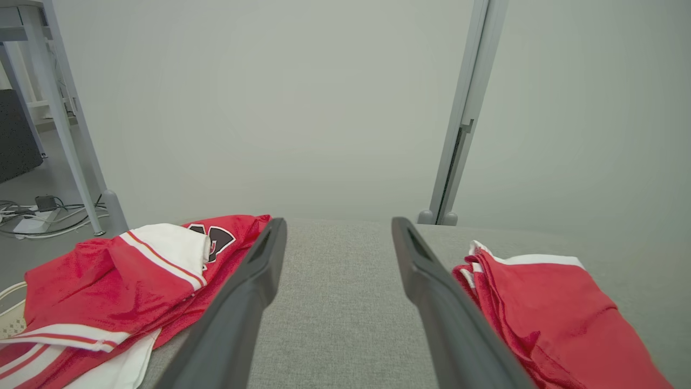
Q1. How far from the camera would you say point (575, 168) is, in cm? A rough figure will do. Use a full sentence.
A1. Point (575, 168) lies at roughly 71 centimeters from the camera.

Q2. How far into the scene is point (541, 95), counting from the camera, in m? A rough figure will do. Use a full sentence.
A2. Seen from the camera, point (541, 95) lies at a depth of 0.63 meters.

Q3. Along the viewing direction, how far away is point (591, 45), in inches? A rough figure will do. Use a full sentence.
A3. In this image, the depth of point (591, 45) is roughly 23 inches.

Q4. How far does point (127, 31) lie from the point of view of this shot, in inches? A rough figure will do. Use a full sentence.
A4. Relative to the camera, point (127, 31) sits at a depth of 23 inches.

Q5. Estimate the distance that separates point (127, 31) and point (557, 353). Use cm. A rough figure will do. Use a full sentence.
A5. distance from point (127, 31) to point (557, 353) is roughly 94 centimeters

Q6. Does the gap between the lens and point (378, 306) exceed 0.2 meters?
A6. Yes.

